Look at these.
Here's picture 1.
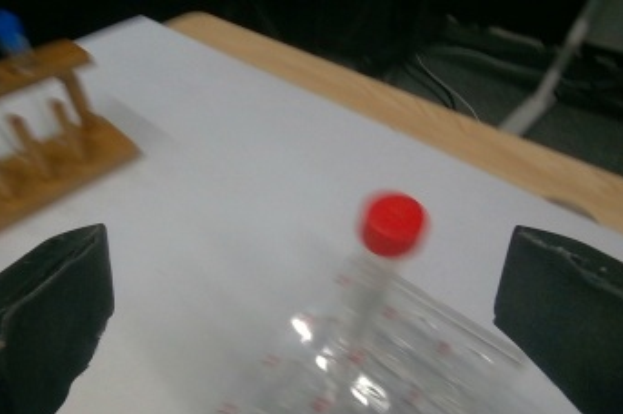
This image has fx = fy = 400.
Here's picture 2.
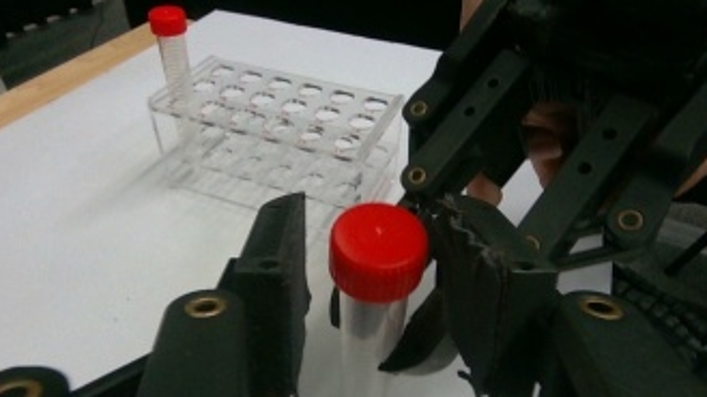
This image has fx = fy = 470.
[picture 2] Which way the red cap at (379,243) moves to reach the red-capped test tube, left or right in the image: left.
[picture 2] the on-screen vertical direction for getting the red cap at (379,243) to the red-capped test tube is up
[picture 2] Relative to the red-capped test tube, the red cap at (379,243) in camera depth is closer.
